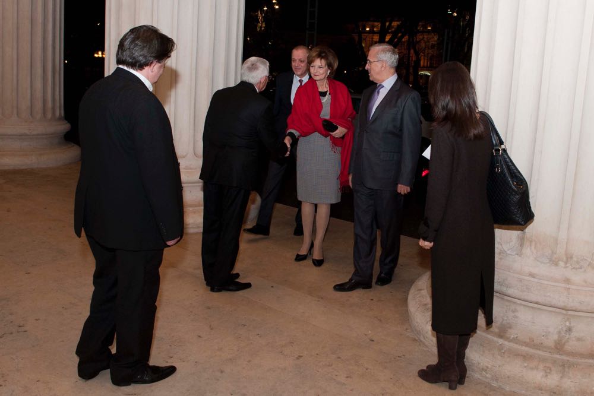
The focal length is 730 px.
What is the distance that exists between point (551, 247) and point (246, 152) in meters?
2.31

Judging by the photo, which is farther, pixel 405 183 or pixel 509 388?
pixel 405 183

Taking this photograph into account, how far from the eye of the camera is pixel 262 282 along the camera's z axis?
5.94 meters

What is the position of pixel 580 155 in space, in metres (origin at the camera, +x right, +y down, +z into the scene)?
(1.54, -0.23, 3.96)

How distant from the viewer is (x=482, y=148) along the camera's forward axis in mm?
3793

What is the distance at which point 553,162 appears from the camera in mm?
4023

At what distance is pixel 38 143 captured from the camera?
35.7 feet

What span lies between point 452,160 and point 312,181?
8.27 feet

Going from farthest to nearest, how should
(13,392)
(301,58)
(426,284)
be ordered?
(301,58), (426,284), (13,392)

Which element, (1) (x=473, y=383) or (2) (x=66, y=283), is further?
(2) (x=66, y=283)

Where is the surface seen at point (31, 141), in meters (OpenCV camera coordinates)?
(-3.94, -0.85, 10.79)

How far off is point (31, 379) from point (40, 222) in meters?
3.67

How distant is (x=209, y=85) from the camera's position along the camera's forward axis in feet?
24.4

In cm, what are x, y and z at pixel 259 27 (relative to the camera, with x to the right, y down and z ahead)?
(-153, -690, 2939)

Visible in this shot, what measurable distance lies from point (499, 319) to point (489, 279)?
1.68ft

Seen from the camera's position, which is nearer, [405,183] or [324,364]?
[324,364]

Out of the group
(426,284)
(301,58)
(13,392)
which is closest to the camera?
(13,392)

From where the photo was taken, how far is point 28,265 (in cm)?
602

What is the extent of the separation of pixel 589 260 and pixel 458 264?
81 centimetres

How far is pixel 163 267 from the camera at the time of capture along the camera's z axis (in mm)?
6172

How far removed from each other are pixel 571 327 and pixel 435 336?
2.76 ft

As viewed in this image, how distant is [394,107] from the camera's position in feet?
18.1

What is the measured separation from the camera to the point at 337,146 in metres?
6.22
